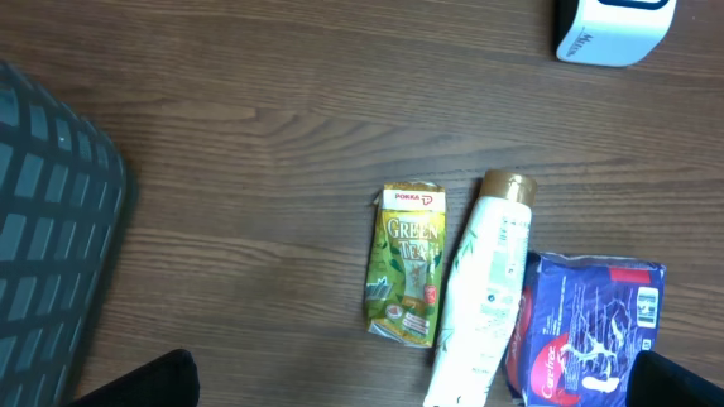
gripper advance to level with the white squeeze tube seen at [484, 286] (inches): 9
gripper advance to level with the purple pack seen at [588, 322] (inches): 8
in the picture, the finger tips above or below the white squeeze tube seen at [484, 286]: below
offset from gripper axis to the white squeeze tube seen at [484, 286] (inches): right 3, down 5
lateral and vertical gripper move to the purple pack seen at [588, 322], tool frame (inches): right 6, down 6
